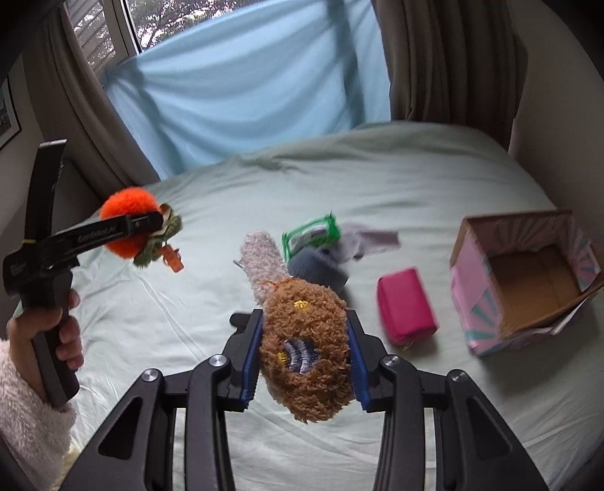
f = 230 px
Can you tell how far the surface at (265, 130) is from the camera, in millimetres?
I'd say 869 mm.

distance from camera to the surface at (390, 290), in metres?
Somewhere near 0.294 m.

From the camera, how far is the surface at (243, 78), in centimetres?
Looks like 69.1 cm.

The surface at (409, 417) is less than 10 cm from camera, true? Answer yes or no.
Yes

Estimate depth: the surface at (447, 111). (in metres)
I'd estimate 0.578 m.

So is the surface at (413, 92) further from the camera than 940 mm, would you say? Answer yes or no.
No

